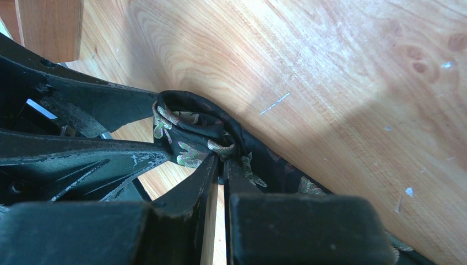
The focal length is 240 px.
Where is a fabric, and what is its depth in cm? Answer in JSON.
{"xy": [196, 131], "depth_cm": 13.6}
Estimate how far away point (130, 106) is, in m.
0.181
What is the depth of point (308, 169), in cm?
12.7
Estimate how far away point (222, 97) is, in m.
0.150
